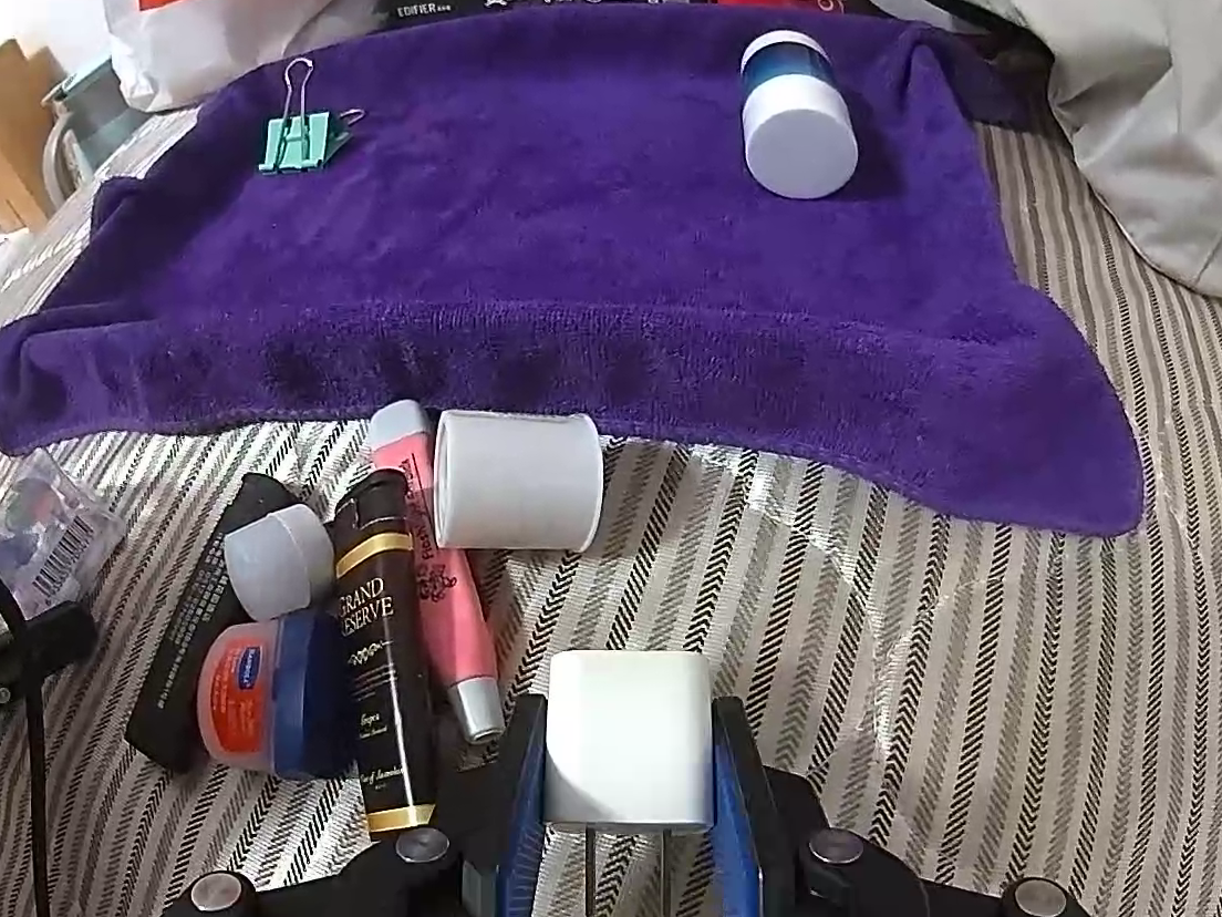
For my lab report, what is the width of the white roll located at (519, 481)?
33 mm, roughly.
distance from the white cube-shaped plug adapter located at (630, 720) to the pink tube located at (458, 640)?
Roughly 47 mm in a straight line.
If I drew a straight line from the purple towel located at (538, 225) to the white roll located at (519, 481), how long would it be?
It's about 116 mm.
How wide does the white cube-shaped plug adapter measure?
About 26 mm across.
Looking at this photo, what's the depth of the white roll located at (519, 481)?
About 130 mm from the camera.
